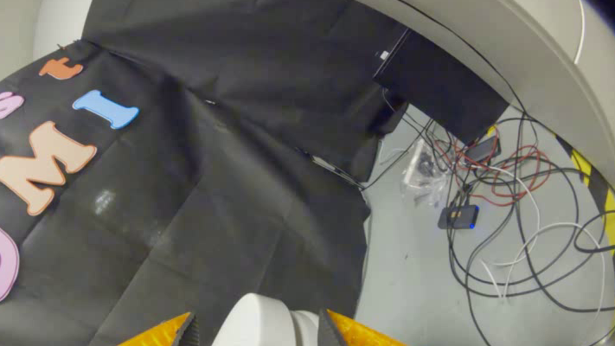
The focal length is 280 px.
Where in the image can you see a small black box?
column 458, row 216
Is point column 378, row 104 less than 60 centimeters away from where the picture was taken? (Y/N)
N.
